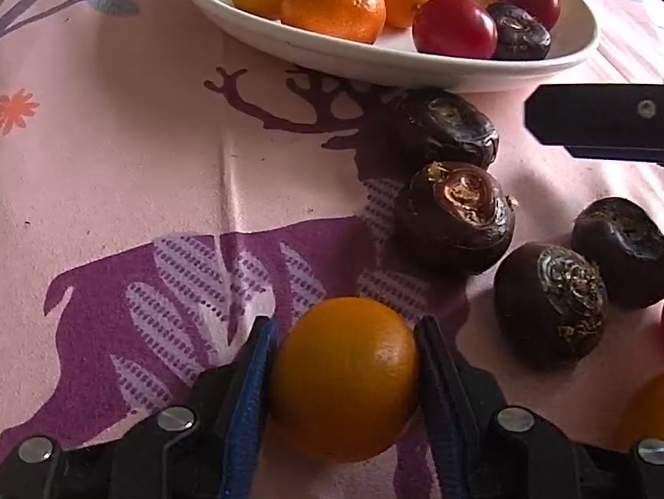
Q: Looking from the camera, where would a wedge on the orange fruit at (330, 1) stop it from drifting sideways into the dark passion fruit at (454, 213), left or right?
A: right
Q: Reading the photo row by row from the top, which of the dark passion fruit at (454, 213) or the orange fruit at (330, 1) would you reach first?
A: the orange fruit
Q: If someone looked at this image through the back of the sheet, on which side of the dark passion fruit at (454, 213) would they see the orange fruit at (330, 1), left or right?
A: right
